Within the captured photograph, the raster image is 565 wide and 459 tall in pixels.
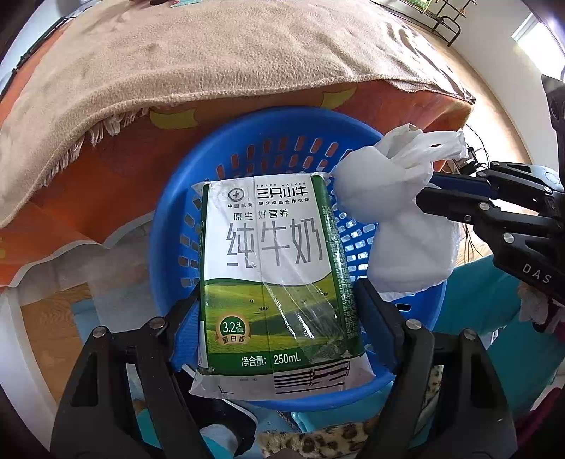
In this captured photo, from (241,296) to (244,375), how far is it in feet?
0.119

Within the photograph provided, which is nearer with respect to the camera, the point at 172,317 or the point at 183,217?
the point at 172,317

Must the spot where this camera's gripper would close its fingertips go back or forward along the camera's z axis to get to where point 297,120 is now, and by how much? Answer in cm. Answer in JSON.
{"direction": "forward", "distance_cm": 4.1}

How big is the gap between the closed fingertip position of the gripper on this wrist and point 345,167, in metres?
0.082

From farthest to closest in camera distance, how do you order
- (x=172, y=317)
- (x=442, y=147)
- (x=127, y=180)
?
(x=127, y=180)
(x=442, y=147)
(x=172, y=317)

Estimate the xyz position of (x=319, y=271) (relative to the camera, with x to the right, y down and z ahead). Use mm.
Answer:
(17, 23, 99)

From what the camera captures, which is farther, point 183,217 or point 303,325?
point 183,217

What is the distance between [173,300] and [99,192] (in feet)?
0.394

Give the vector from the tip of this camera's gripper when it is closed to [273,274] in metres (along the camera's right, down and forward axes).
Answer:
(-0.004, -0.011, -0.034)

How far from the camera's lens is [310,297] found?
92mm

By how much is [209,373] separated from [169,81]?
15.0 cm

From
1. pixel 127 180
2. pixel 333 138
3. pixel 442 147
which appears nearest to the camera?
pixel 442 147

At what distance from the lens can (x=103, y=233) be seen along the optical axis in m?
0.196

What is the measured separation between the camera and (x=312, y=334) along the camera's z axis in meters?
0.084

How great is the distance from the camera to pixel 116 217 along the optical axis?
0.619ft

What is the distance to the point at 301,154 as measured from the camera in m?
0.222

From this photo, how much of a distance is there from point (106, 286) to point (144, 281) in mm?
93

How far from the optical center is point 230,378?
7.4 centimetres

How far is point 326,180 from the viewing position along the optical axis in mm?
131

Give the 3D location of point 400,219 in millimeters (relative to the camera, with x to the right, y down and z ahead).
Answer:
(75, -2, 124)

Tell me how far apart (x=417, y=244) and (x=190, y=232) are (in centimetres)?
17.2

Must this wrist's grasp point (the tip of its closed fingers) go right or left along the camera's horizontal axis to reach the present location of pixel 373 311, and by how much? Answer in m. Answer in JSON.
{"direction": "right", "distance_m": 0.038}

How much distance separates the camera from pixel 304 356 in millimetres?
79

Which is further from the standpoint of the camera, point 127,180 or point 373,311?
point 127,180

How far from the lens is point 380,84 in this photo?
0.481ft

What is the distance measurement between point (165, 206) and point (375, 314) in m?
0.134

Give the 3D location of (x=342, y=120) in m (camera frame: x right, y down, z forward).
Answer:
(0.052, -0.090, 0.173)
